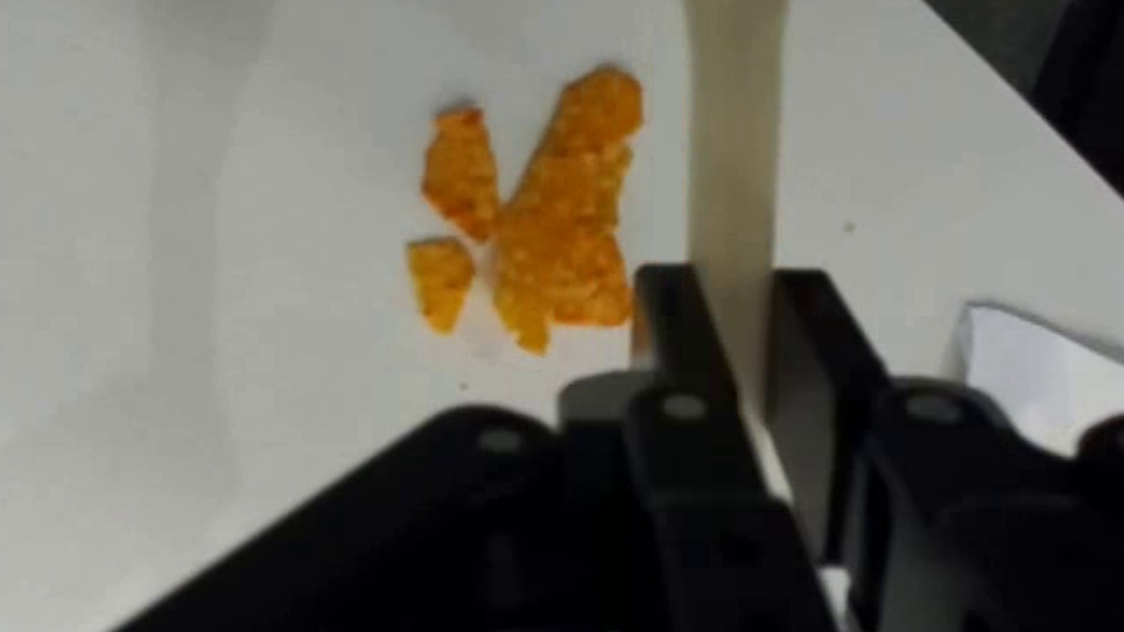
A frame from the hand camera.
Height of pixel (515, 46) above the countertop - 0.0 inches
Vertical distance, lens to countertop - 8.2 inches
